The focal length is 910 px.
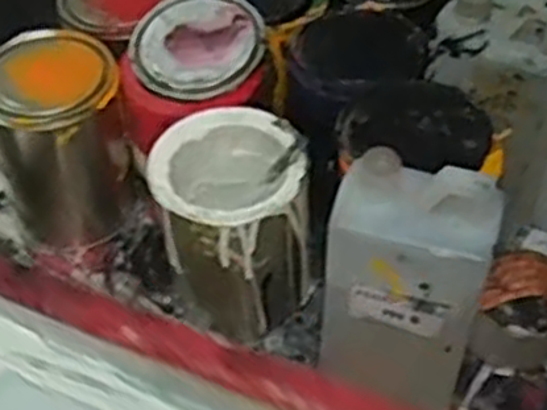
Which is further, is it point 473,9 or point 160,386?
point 473,9

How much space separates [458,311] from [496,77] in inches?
7.04

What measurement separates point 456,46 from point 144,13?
25.9 centimetres

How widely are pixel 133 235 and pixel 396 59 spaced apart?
0.257 meters

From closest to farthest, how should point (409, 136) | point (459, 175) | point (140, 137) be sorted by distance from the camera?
point (459, 175) < point (409, 136) < point (140, 137)

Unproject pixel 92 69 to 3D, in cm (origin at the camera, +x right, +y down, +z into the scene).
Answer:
(-13.8, -10.4, 69.4)

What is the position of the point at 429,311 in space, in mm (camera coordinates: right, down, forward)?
(94, 64, 553)

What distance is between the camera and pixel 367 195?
52.1 cm

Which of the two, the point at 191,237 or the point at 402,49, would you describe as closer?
the point at 191,237

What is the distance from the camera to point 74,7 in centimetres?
74.5

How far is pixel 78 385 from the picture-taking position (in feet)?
1.897

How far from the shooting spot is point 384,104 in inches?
25.54

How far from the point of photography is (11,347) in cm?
62.4

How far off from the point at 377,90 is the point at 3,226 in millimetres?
340

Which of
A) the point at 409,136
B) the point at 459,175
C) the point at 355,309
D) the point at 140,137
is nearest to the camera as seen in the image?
the point at 459,175

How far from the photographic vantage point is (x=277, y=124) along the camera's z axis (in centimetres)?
64.9

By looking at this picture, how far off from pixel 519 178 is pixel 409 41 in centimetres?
13.6

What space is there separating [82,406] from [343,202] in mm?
208

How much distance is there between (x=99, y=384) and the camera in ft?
1.883

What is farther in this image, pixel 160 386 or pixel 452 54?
pixel 452 54

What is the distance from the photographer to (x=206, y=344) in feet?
1.723

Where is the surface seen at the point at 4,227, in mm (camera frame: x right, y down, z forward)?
(-229, 19, 768)

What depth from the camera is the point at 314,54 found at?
27.90 inches
